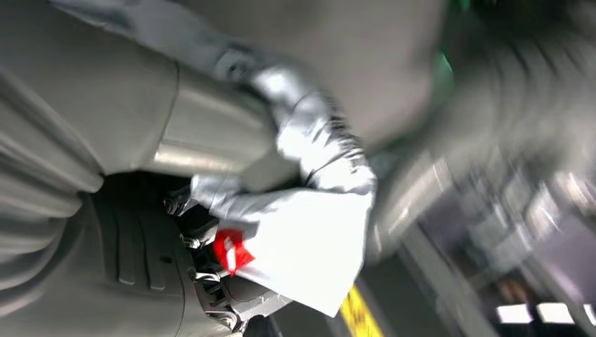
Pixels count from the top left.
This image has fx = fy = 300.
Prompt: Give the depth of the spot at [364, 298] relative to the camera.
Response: I'd estimate 31.4 cm.

